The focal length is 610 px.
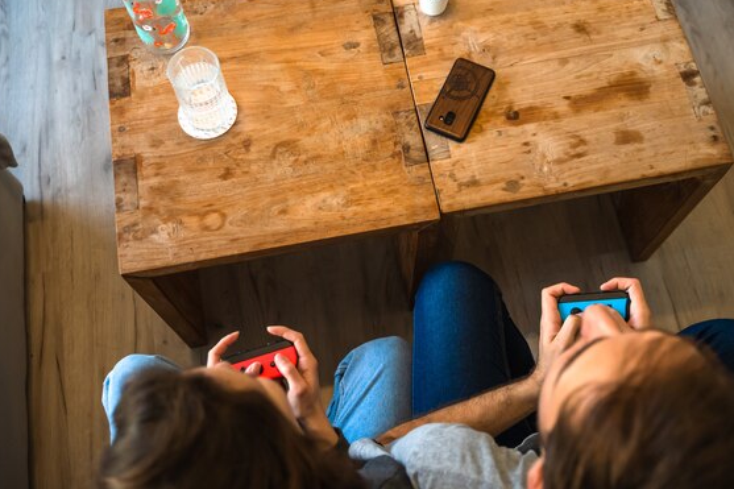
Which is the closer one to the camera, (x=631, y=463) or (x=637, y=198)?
(x=631, y=463)

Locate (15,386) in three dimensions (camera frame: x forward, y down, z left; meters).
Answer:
(1.32, 0.31, 0.77)

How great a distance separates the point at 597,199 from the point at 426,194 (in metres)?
0.72

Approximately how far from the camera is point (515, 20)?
117cm

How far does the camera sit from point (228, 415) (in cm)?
57

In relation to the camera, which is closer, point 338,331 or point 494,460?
point 494,460

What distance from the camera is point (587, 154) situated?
3.54 feet

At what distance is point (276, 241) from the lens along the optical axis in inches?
40.8

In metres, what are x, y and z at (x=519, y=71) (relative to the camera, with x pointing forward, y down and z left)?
(1.14, -0.32, -0.29)

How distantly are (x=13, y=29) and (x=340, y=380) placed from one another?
144cm

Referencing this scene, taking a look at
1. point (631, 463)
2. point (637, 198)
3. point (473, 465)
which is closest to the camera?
point (631, 463)

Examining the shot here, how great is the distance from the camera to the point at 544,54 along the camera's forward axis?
1144mm

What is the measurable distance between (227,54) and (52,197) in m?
0.74

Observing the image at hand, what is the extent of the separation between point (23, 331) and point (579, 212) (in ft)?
4.57

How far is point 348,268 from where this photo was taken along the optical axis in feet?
5.02

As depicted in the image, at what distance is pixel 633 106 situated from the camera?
1.10 metres

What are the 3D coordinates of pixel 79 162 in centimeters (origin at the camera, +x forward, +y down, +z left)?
(161, -22, 77)

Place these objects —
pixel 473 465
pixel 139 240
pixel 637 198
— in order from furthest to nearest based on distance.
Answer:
pixel 637 198
pixel 139 240
pixel 473 465

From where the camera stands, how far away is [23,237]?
5.02 feet

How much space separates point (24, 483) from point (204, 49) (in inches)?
38.5

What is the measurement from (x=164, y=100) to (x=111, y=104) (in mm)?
100

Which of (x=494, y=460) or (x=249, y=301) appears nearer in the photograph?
(x=494, y=460)

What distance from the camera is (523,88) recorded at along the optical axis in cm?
112
